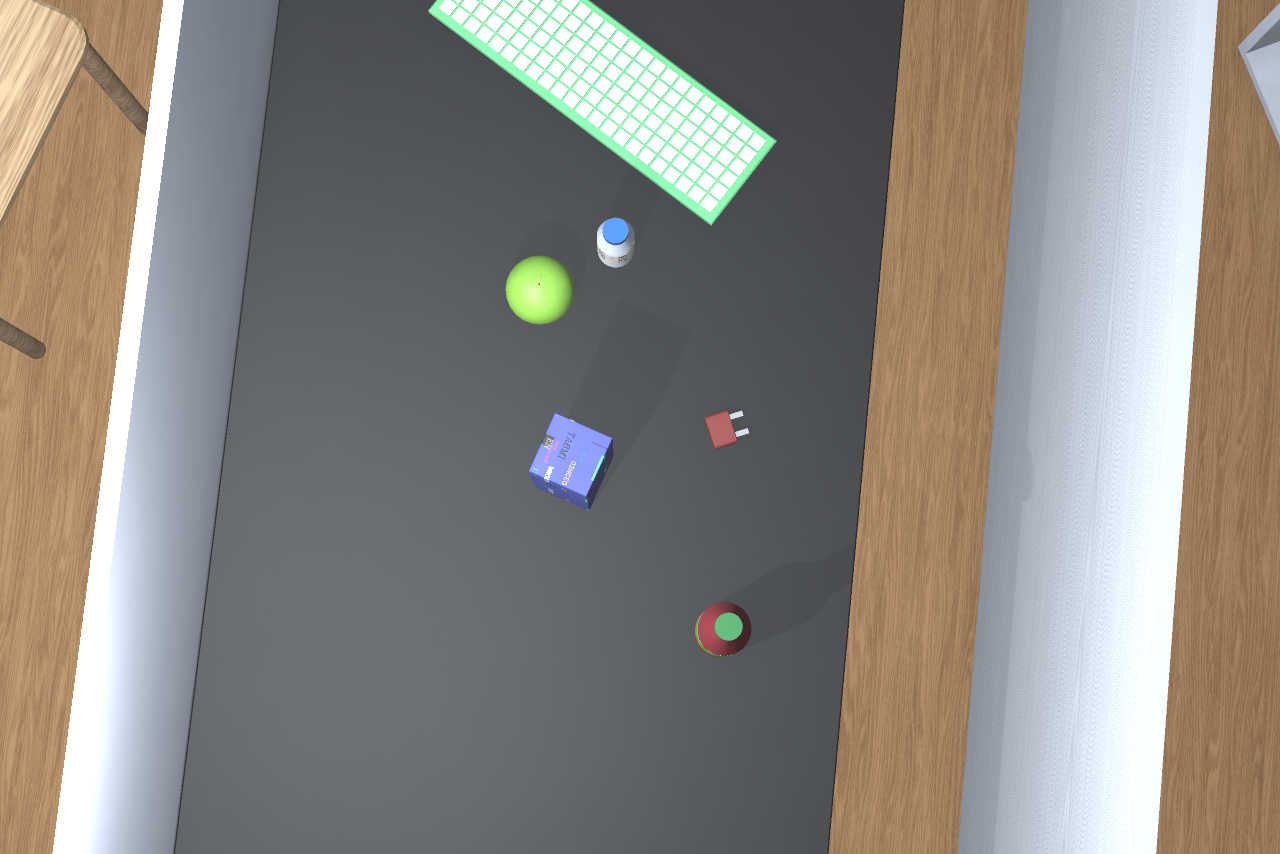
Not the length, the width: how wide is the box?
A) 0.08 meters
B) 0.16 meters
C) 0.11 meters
A

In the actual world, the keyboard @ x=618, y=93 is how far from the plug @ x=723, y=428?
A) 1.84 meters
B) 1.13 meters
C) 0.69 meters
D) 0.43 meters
D

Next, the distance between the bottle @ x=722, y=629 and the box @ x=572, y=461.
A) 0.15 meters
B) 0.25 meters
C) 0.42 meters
B

